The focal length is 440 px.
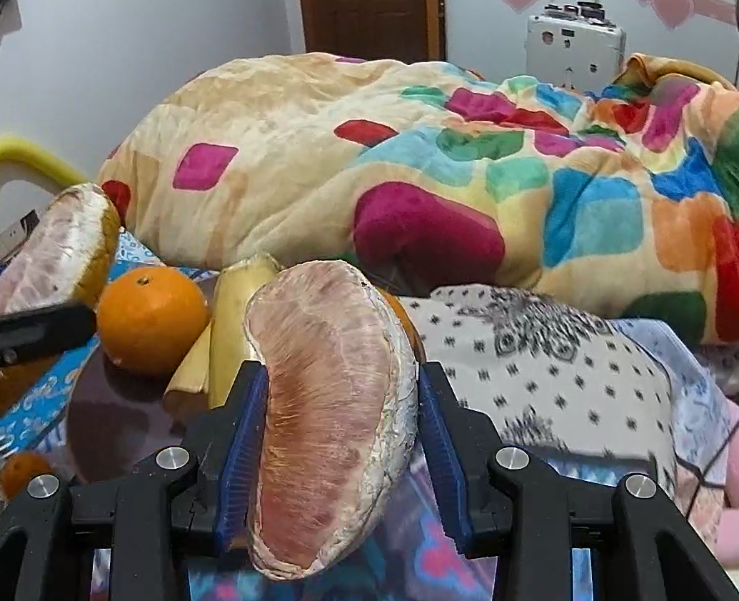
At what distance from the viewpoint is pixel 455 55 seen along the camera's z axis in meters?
1.746

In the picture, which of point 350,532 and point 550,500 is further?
point 350,532

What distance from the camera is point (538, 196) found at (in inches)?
17.64

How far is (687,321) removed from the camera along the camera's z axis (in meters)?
0.373

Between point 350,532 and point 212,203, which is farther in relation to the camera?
point 212,203

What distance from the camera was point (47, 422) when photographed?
0.696 feet

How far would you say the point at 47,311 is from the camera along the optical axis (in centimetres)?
12.2

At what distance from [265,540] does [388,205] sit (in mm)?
357

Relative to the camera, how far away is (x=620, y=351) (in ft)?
0.764

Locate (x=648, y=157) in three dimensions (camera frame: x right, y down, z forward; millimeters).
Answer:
(464, -222, 592)

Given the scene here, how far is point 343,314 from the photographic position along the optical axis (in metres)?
0.122

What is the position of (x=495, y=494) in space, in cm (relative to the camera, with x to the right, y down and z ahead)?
(2.4, 3.6, 7.5)

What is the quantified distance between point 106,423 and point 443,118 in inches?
27.51

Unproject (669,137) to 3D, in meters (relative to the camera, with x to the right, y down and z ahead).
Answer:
(0.505, -0.255, 0.572)

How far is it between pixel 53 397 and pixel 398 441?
247 millimetres

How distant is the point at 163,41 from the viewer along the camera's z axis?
1.449 meters

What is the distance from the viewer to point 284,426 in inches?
4.31

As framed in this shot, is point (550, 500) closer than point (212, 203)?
Yes

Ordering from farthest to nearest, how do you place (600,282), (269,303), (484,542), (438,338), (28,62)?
(28,62), (600,282), (438,338), (269,303), (484,542)

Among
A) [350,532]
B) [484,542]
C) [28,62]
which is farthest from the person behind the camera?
[28,62]

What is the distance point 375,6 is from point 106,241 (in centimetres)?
263.6

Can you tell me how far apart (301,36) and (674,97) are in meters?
2.478

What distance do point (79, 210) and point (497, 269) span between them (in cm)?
36.2
